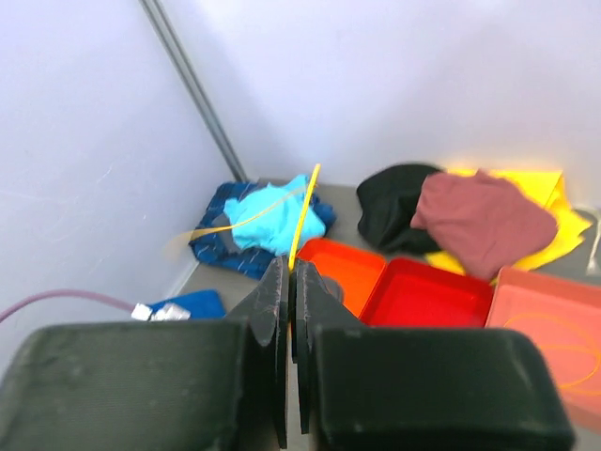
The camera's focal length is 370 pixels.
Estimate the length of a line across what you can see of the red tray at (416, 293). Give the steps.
Real size ≈ 20.2 cm
Opposite edges: (372, 291), (492, 294)
Apparent size = √((492 - 372)² + (294 - 291)²) = 120 px
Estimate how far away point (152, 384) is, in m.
0.030
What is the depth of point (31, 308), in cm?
65.5
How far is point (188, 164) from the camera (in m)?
0.925
